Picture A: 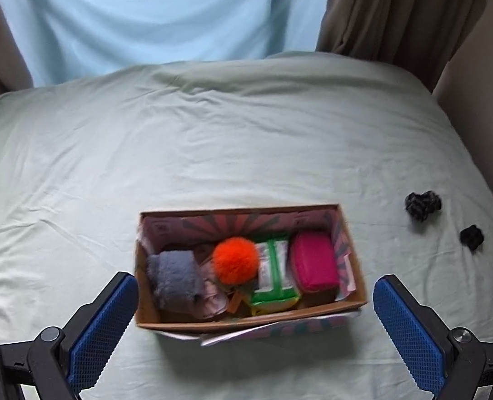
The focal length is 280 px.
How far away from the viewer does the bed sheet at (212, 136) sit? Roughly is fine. Estimated at 62cm.
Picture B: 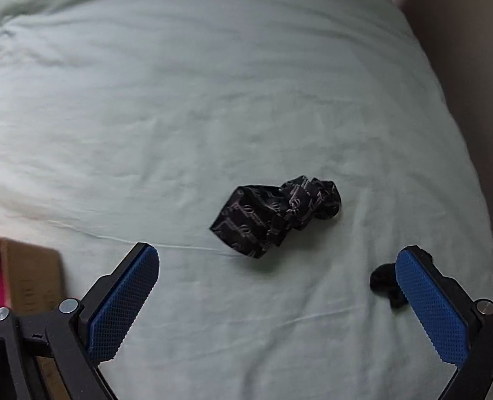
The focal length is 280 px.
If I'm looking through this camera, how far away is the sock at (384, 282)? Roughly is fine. I'd say 26cm.
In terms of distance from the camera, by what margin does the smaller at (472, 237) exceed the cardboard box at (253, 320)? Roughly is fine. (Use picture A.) Looks like 14cm.
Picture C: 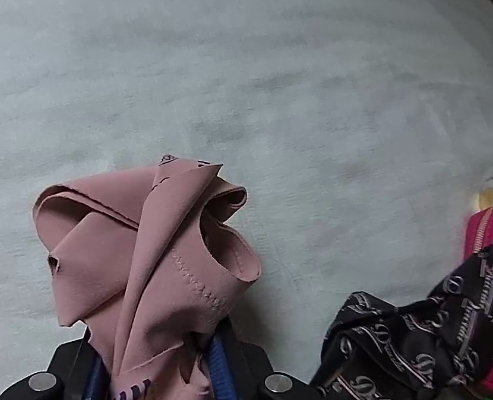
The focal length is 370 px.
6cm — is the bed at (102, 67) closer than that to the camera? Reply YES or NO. NO
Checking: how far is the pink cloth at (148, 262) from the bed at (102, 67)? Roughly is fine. Estimated: 11cm.
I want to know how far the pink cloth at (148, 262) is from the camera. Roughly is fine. Maybe 9cm.
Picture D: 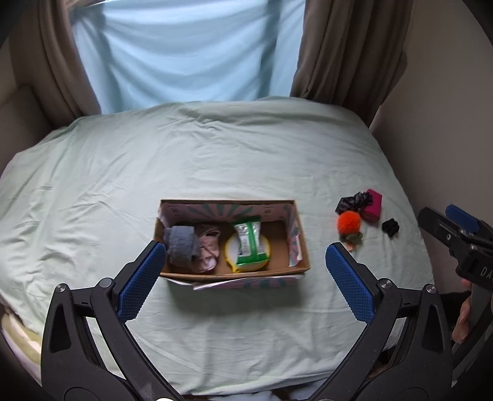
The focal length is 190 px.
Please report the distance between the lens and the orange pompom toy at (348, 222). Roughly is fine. That's 46cm.
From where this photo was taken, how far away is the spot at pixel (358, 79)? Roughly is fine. Approximately 78cm.
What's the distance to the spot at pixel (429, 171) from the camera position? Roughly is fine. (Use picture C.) Roughly 17cm from the viewpoint.
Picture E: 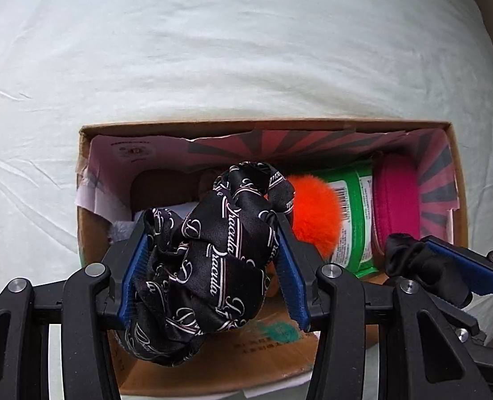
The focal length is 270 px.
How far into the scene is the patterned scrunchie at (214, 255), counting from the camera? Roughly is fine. About 9cm.
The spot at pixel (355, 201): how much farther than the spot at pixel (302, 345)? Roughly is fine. Roughly 3cm farther from the camera.
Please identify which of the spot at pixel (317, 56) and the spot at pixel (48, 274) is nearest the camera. Closer: the spot at pixel (48, 274)
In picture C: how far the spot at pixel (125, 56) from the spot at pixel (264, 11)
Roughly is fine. Somewhere around 8cm.
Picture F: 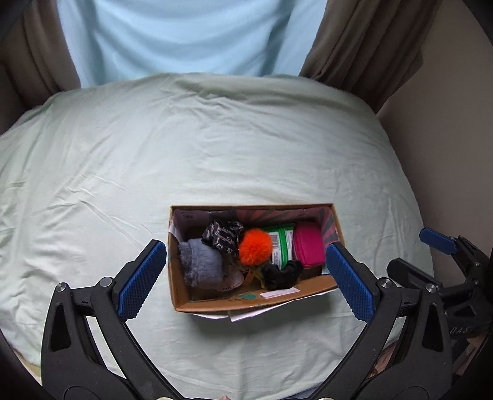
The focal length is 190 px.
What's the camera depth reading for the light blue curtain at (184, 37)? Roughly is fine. 62cm or so.
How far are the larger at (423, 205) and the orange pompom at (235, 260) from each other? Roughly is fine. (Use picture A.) Around 40cm, point to point.
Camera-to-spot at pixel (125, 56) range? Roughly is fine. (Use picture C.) Approximately 15cm.
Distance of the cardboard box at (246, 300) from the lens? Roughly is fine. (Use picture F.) It's about 27cm away.
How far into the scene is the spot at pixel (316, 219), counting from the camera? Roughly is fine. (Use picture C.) It's roughly 15cm from the lens.
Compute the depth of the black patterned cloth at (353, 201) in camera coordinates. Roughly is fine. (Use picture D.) The black patterned cloth at (353, 201) sits about 51cm away.
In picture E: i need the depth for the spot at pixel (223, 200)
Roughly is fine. Looks like 10cm.
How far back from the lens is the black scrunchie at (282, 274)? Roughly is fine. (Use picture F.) Estimated at 31cm.
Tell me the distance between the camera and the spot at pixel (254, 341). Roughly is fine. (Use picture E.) 20cm.
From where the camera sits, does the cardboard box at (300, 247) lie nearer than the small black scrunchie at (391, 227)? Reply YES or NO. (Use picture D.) YES
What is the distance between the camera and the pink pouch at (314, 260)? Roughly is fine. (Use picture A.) It's about 43cm away.
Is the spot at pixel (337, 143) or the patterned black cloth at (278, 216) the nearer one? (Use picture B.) Looks like the patterned black cloth at (278, 216).
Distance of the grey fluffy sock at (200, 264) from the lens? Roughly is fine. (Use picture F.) It's roughly 28cm from the lens.
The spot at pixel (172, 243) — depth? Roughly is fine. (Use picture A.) Looks like 47cm.
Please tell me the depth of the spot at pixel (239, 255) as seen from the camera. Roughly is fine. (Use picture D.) The spot at pixel (239, 255) sits about 41cm away.
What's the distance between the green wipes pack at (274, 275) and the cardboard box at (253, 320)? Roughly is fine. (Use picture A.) 9cm
